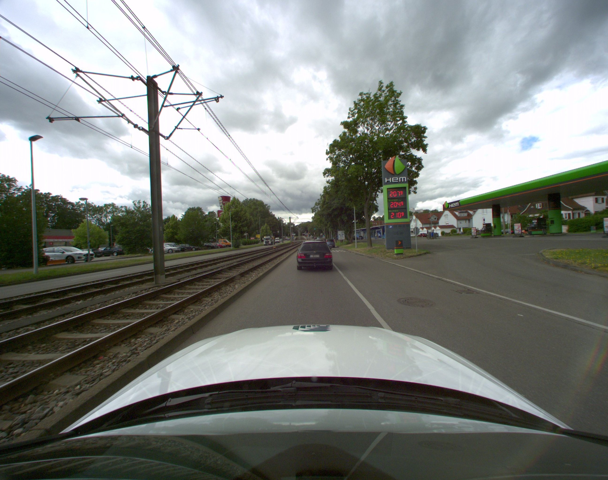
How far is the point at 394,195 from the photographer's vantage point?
19.2 metres

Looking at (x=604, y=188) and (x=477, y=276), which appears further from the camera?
(x=604, y=188)

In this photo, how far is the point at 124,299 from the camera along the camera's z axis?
605 centimetres

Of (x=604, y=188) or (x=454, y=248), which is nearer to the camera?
(x=454, y=248)

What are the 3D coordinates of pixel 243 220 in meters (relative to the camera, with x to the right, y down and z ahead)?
(-14.86, -3.98, 52.00)

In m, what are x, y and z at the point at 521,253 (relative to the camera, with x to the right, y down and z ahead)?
(11.76, 0.78, 12.56)

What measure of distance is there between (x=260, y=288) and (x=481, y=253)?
1385cm

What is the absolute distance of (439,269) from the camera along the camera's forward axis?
33.2ft

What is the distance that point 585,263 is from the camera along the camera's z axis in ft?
26.0

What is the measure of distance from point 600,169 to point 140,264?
123 feet

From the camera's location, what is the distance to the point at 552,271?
7953mm

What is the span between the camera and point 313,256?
410 inches

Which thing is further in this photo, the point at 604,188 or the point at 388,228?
the point at 604,188

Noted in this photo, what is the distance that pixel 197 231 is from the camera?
44.7 metres

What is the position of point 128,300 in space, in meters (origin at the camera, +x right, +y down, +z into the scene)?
(-4.74, 1.60, 6.00)

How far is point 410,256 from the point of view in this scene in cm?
1525

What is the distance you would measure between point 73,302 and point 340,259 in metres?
13.7

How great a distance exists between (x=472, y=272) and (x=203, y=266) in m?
13.5

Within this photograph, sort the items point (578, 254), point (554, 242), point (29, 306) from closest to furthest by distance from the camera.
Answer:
point (29, 306)
point (578, 254)
point (554, 242)

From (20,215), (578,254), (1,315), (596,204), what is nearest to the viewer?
(1,315)

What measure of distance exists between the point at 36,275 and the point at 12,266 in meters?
7.56

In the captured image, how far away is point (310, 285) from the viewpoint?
766cm

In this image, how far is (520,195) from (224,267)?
1224 inches
